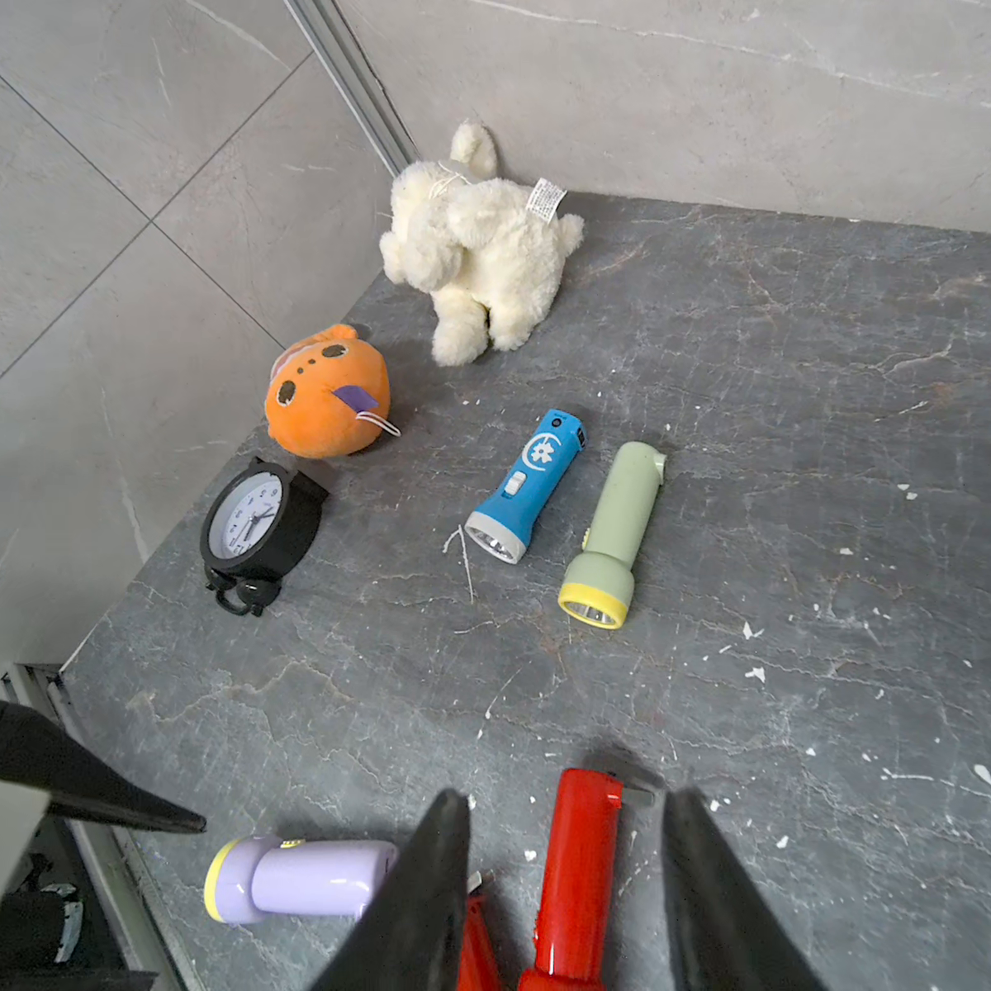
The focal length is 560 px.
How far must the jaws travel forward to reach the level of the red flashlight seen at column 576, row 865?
Approximately 11.7 centimeters.

